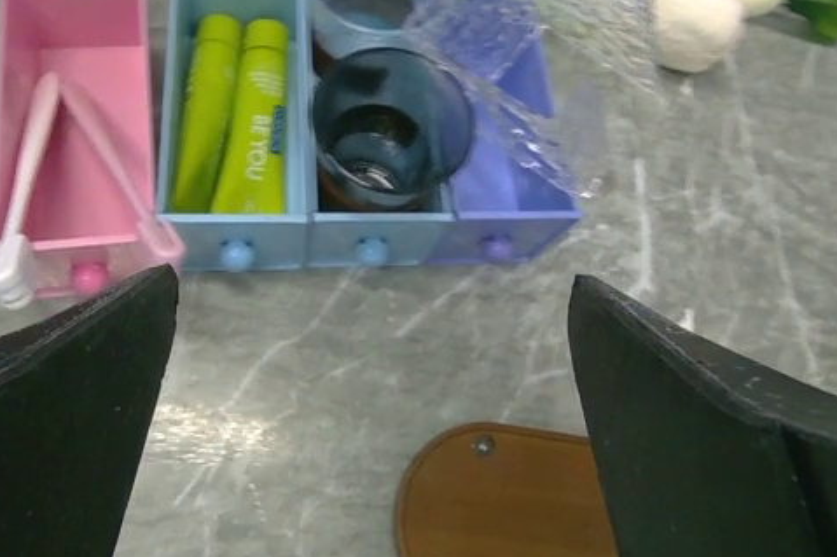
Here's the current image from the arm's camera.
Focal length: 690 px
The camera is 40 centimeters above the table.
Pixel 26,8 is 5 centimeters above the table.
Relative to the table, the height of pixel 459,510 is 3 centimeters.
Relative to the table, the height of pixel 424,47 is 11 centimeters.
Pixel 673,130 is 0 centimeters above the table.
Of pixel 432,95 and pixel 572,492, pixel 432,95 is higher.
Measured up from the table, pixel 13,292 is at 9 centimeters.
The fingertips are 26 centimeters off the table.
